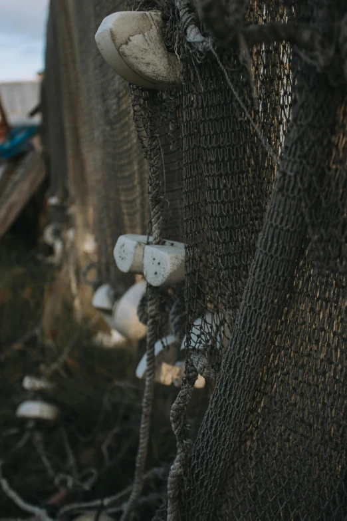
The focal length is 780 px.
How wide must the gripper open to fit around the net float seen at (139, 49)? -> around 8.2 cm
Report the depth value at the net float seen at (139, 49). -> around 94.5 cm
